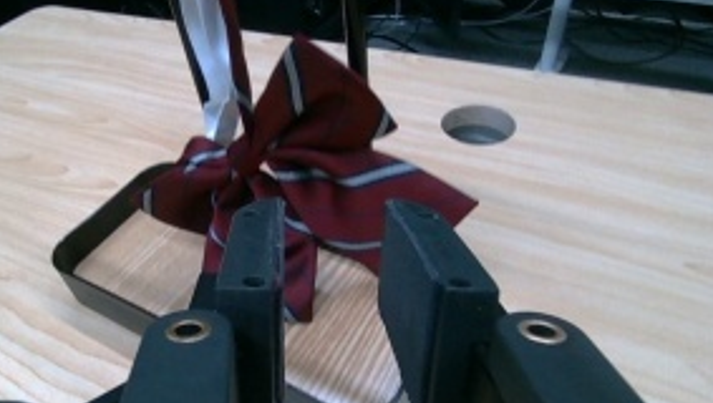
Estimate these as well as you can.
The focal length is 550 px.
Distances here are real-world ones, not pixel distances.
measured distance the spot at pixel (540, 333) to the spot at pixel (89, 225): 28.1 centimetres
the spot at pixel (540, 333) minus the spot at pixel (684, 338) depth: -19.1 centimetres
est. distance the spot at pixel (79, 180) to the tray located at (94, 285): 14.5 centimetres
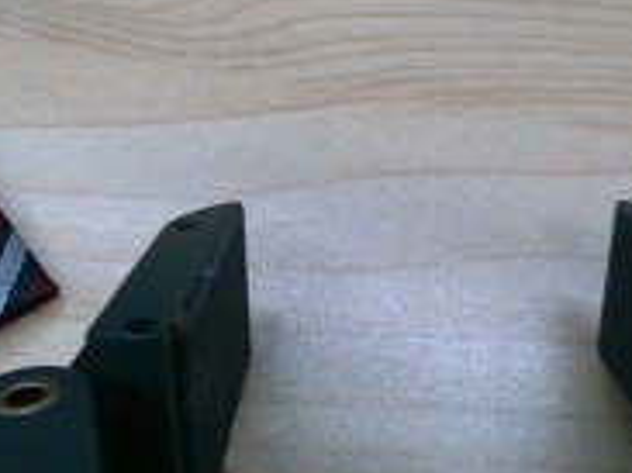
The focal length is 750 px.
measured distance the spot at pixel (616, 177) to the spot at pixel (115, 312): 8.7 centimetres
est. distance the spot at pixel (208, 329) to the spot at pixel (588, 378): 5.9 centimetres
